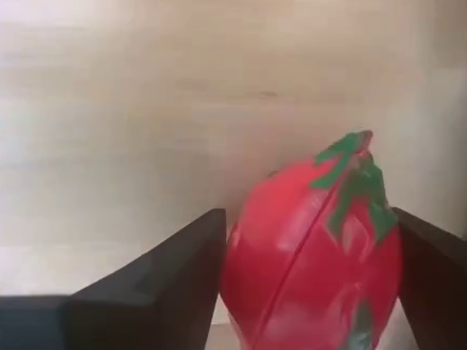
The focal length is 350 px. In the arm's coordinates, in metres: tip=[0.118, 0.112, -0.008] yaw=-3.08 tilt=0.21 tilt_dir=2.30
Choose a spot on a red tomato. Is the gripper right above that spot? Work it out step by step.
Red tomato: pixel (311, 256)
Spot straight below the gripper: (308, 218)
Error right in the picture: about -0.006 m
Error up in the picture: about 0.015 m (measured parallel to the ground, though from here the point appears below the landing spot)
Picture right, in the arm's axes = (cos(yaw), sin(yaw)) = (cos(-3.08), sin(-3.08)) = (-0.998, -0.062)
Picture up, in the arm's axes = (-sin(yaw), cos(yaw)) = (0.062, -0.998)
Move = error right * picture right + error up * picture up = -0.006 * (-0.998, -0.062) + 0.015 * (0.062, -0.998) = (0.007, -0.015) m
Target = tip + move = (0.118, 0.112) + (0.007, -0.015) = (0.125, 0.097) m
Distance to move = sqrt(0.007^2 + (-0.015)^2) = 0.017 m
Lined up (within 0.02 m)? 0.017 < 0.02, so yes
